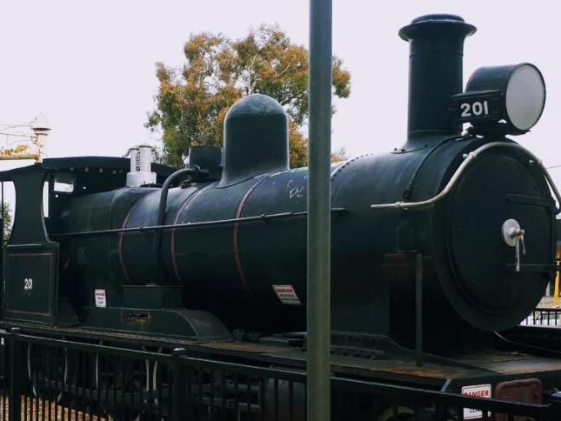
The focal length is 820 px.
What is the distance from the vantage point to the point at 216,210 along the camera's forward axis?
839 cm

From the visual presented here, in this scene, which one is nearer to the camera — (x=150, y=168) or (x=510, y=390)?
(x=510, y=390)

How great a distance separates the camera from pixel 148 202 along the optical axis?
9.73 meters

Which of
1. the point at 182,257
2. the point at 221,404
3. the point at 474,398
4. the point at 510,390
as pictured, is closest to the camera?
the point at 474,398

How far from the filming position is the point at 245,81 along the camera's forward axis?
3060 cm

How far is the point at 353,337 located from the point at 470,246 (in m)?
1.17

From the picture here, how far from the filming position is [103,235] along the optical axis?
9980mm

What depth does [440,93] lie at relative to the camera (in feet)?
22.9

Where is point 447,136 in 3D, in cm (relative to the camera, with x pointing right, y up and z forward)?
(134, 60, 687)

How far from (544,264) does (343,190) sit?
5.67 feet

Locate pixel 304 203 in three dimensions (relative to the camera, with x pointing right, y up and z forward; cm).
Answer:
(20, 5, 712)

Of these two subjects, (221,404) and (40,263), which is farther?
(40,263)

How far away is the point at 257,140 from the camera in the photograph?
8.69 metres

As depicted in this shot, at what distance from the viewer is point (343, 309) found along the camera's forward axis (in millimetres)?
6842

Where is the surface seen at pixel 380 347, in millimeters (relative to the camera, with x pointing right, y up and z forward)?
(772, -1066, 6476)

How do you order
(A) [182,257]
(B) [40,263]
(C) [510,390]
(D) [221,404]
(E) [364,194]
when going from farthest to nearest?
(B) [40,263]
(A) [182,257]
(E) [364,194]
(C) [510,390]
(D) [221,404]

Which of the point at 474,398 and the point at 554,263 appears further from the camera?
the point at 554,263

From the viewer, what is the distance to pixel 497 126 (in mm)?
6761

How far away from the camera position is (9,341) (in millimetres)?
5803

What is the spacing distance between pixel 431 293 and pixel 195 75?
25180 mm

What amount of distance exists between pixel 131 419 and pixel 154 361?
0.38 metres

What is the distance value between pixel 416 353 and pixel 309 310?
345cm

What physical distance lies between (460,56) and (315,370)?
190 inches
